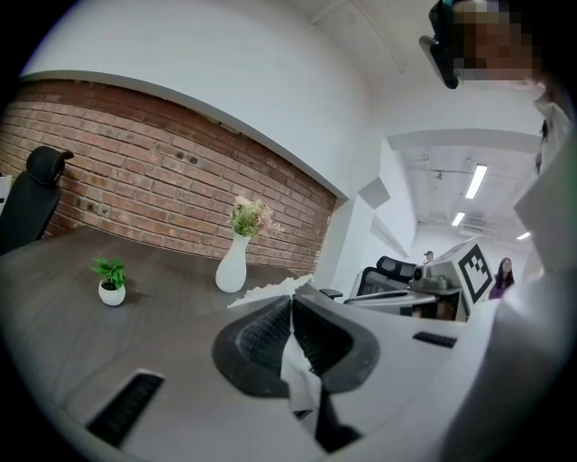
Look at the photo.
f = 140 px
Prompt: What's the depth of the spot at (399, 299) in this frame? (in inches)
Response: 4.7in

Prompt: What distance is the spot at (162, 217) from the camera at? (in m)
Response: 0.491m

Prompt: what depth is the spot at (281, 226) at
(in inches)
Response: 34.9in

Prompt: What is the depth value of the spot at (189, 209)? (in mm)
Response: 562mm

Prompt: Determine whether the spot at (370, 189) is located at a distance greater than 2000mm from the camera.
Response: no

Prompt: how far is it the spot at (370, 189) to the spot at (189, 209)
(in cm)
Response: 125.6cm

